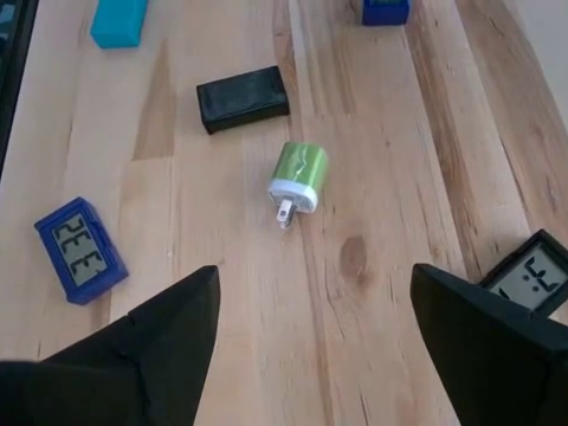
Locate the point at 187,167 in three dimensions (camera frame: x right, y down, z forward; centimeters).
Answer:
(-6.9, -3.2, 27.3)

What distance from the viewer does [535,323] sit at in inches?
2.74

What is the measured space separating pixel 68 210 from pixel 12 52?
0.602ft

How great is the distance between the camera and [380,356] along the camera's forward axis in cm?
21.7

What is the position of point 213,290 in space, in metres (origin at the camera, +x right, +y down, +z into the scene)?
(-0.018, 0.019, 0.096)

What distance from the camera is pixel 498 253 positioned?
231 mm

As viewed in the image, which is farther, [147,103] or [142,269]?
[147,103]

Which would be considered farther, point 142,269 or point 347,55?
point 347,55

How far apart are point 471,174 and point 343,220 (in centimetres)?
9.0

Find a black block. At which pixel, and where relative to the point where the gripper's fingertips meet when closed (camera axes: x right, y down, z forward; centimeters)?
[241,97], offset (-4.1, -10.1, 16.3)

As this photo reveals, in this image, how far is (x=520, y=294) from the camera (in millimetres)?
210

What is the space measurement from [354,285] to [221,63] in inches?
7.90

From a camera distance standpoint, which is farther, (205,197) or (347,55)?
(347,55)

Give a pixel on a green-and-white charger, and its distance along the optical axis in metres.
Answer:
(297, 175), 0.230 metres

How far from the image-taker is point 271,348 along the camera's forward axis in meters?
0.224

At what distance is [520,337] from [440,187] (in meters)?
0.199

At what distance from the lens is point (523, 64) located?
27.7 centimetres

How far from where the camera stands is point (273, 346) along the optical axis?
0.224 meters

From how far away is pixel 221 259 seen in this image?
24.6cm

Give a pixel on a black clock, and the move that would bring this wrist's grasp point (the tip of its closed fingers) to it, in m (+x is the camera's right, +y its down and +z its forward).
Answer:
[535, 275], offset (0.130, 0.016, 0.104)
